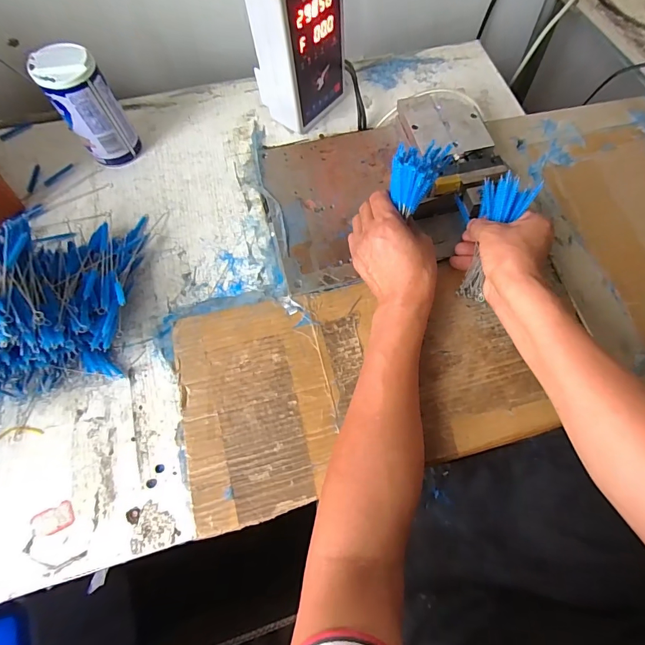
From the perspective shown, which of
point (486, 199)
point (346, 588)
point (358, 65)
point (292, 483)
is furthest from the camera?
point (358, 65)

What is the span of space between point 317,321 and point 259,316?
66 mm

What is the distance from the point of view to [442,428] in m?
0.396

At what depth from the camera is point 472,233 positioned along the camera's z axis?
0.435m

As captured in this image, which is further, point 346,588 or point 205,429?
point 205,429

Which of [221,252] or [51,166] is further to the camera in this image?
[51,166]

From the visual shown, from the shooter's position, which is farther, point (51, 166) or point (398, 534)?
point (51, 166)

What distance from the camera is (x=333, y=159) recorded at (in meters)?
0.541

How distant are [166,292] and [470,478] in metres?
0.424

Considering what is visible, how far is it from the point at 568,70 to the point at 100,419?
1.299 m

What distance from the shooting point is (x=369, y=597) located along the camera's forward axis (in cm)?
28.6

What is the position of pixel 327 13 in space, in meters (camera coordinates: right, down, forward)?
(0.010, -0.371, 0.475)

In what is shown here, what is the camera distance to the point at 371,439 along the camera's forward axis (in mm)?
344

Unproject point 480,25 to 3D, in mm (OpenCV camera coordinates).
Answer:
(321, -594, 757)

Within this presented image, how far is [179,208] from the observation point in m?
0.535

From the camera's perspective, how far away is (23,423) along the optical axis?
43.9cm

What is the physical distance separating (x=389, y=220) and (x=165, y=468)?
0.330m

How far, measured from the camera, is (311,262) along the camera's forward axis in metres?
0.475

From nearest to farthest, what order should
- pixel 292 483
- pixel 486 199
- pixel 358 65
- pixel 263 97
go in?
pixel 292 483, pixel 486 199, pixel 263 97, pixel 358 65

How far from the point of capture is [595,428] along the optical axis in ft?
0.960

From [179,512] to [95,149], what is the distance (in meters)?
0.458

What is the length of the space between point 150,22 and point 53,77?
223 mm

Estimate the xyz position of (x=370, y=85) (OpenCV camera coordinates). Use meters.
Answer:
(0.079, -0.367, 0.606)
